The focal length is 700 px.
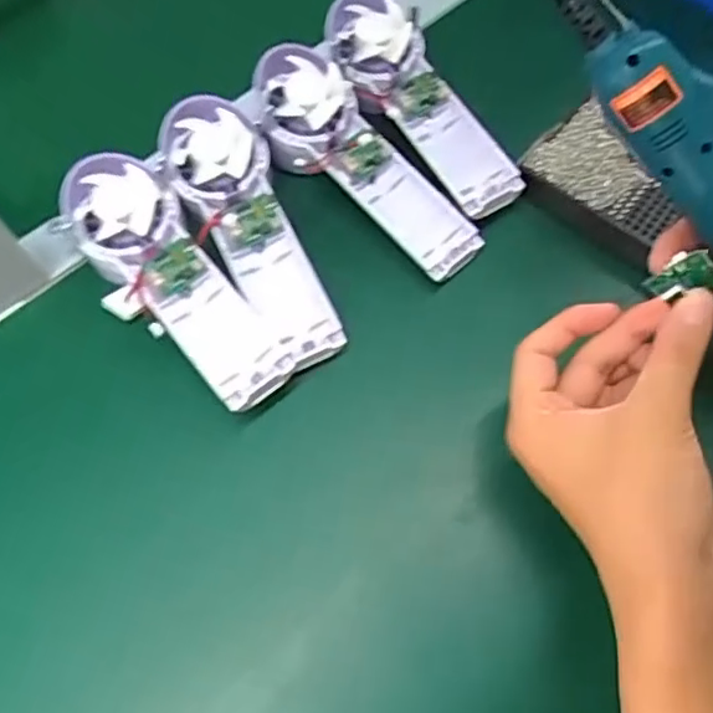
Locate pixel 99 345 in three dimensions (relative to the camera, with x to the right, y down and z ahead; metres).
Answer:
(-0.156, -0.007, 0.429)

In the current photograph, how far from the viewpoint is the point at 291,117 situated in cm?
42.5

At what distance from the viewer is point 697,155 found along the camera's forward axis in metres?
0.31

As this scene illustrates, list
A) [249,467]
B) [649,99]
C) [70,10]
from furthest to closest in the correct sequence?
[70,10] > [249,467] > [649,99]

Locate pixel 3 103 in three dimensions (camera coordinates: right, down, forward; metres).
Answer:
(-0.634, -0.454, 1.257)

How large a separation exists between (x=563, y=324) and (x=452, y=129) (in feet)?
0.58

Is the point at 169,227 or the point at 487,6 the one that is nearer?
the point at 169,227

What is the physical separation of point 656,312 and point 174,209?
0.27 metres

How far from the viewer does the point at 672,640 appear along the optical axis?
0.27 m

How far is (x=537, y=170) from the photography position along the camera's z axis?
0.43m

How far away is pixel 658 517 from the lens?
277 millimetres

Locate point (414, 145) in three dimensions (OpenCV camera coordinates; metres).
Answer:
(0.037, -0.134, 0.441)

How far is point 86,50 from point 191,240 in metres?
0.84

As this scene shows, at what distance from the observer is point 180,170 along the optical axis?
422mm

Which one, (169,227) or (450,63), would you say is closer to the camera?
(169,227)

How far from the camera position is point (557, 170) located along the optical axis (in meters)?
0.43

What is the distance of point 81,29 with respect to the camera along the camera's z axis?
41.02 inches

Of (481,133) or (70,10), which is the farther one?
(70,10)

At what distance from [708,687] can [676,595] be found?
0.04 m

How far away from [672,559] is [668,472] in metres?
0.03

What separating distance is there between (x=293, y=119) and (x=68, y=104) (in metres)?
0.95

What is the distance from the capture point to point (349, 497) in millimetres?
493

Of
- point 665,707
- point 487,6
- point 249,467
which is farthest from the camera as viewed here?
point 487,6
